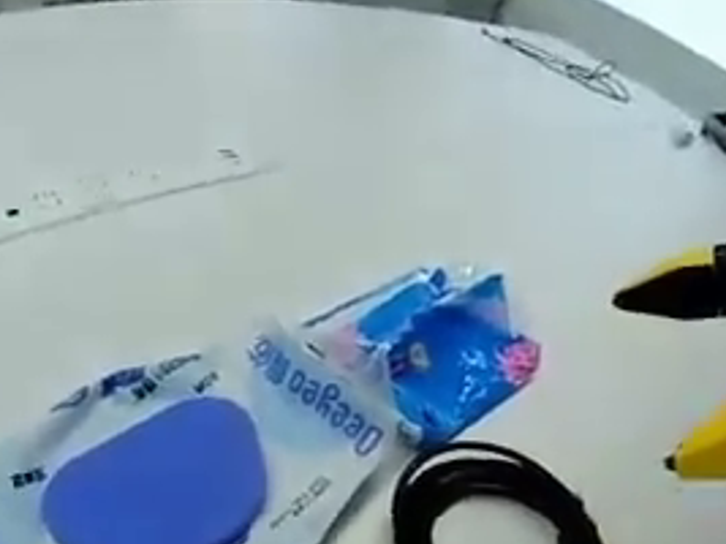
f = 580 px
Query: I'm trying to figure out if point x=80, y=469 or point x=643, y=140 is closer to the camera. Which?
Result: point x=80, y=469
Query: What's the depth to point x=390, y=129? Round it.
Result: 64 cm
Query: Straight-line distance, point x=390, y=129 to point x=167, y=526? Round it.
Result: 52 cm
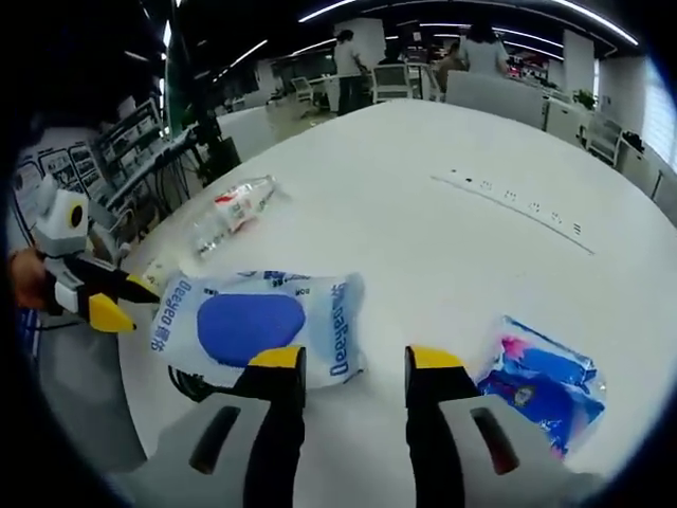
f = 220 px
Query: I'm trying to figure out if point x=412, y=92 or point x=486, y=239 is closer to the camera. Which?
Result: point x=486, y=239
Query: What's the depth to point x=482, y=181? Round it.
Result: 30 cm
Query: Straight-line distance, point x=386, y=234 to point x=486, y=239? Round it.
Result: 12 cm
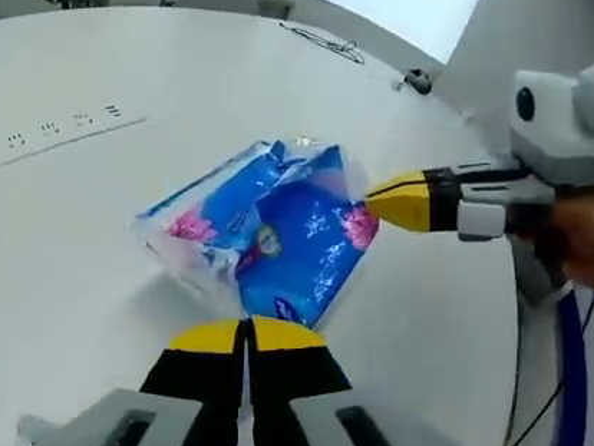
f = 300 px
Query: I'm trying to figure out if point x=297, y=135 or point x=340, y=387 is closer to the camera. Which?
Result: point x=340, y=387
Query: What's the depth to point x=248, y=82? Round it.
Result: 49 cm
Query: Straight-line distance, point x=248, y=82 to point x=297, y=135? Round it.
Result: 17 cm
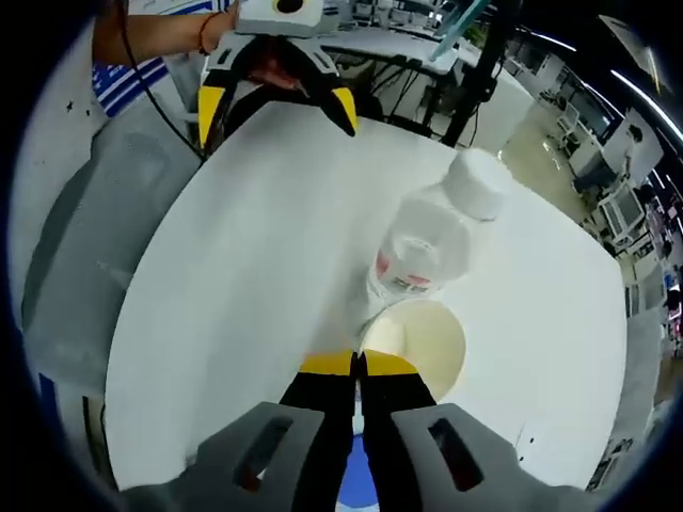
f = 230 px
Query: I'm trying to figure out if point x=418, y=140 or point x=498, y=139 is closer to the camera. Which?
Result: point x=418, y=140
Query: What's the depth to point x=307, y=340? Round it.
Result: 20 cm
Query: Straight-line distance, point x=418, y=140 to point x=441, y=157? Round it.
Result: 5 cm
